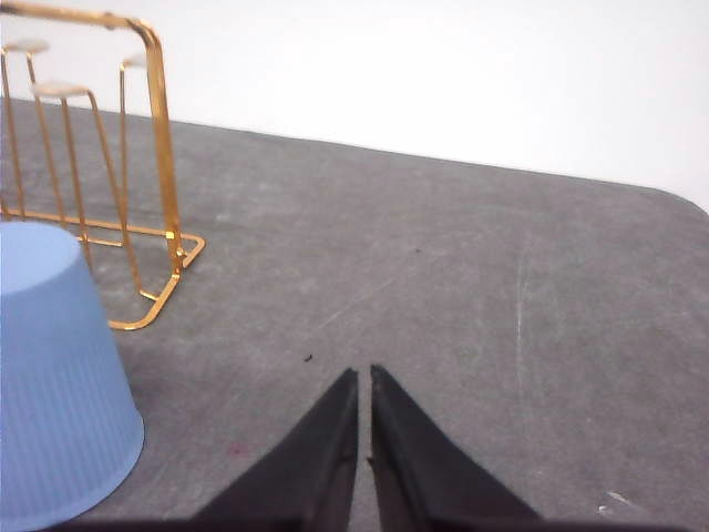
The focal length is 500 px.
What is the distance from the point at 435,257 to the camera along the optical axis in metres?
0.452

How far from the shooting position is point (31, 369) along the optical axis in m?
0.182

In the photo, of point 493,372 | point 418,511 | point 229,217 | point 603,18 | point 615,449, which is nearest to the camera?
point 418,511

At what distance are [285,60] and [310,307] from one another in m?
0.427

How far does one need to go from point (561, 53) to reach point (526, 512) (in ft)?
2.200

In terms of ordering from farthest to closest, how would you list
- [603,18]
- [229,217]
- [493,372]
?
1. [603,18]
2. [229,217]
3. [493,372]

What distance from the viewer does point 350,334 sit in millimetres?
343

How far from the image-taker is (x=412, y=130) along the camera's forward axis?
692mm

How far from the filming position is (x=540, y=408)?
30.3cm

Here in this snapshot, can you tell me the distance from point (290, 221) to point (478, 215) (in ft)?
0.672

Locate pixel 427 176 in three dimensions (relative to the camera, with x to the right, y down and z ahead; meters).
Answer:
(0.080, -0.112, 0.636)

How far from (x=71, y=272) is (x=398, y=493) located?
0.162 metres

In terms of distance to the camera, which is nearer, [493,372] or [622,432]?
[622,432]

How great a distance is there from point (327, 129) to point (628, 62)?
0.392m

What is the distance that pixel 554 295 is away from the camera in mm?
419

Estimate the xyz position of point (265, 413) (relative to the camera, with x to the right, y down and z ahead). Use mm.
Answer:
(-54, 82, 275)

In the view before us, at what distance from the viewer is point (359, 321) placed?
0.356 m

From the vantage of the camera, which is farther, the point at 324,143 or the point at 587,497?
the point at 324,143

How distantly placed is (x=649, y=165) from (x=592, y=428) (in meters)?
0.520

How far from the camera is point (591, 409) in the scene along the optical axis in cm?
30.6

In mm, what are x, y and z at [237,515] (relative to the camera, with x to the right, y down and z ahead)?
(-17, 33, 66)

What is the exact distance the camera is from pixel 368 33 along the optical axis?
637 mm

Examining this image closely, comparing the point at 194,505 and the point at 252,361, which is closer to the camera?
the point at 194,505
